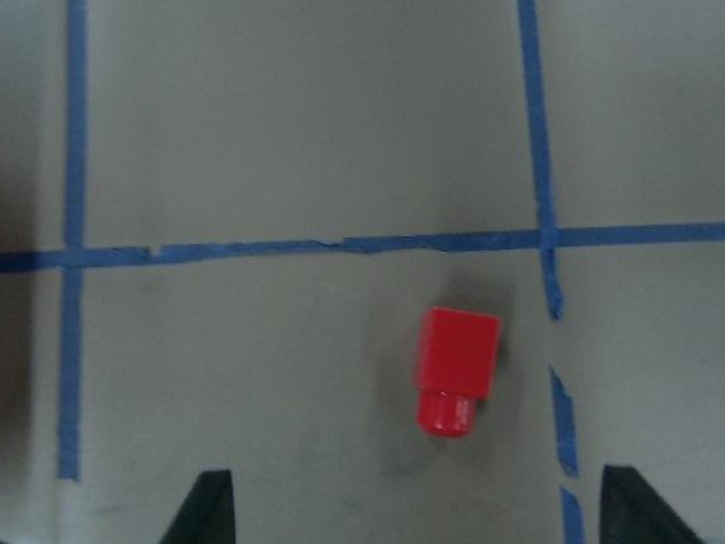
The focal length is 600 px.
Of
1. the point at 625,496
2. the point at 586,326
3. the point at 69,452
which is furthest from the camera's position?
the point at 586,326

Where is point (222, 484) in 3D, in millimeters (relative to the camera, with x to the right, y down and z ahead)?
(-32, 48, 138)

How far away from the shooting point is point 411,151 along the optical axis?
1.021 feet

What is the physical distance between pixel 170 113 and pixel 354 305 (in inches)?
5.30

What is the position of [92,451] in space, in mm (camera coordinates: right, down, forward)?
(-126, 84, 286)

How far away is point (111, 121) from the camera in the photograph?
0.304 m

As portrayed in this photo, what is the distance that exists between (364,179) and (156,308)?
12.1 centimetres

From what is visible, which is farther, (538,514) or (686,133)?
(686,133)

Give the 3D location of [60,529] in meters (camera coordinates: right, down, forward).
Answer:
(-0.139, 0.119, 0.281)

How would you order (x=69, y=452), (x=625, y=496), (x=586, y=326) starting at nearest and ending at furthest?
(x=625, y=496) → (x=69, y=452) → (x=586, y=326)

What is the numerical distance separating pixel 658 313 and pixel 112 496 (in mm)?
282

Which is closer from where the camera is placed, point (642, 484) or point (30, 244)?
point (642, 484)

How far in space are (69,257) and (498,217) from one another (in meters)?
0.214

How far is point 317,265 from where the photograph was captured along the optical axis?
30.2 cm

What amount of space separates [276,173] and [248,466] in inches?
5.67

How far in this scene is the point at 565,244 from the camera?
0.310m

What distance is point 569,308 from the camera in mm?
306

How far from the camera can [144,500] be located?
0.284m

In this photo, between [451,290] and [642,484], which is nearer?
[642,484]

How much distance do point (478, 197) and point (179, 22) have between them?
7.07 inches

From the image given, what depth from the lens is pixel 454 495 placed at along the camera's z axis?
0.960ft

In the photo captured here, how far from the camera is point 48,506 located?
0.281 metres

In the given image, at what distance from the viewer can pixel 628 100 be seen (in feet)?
1.053
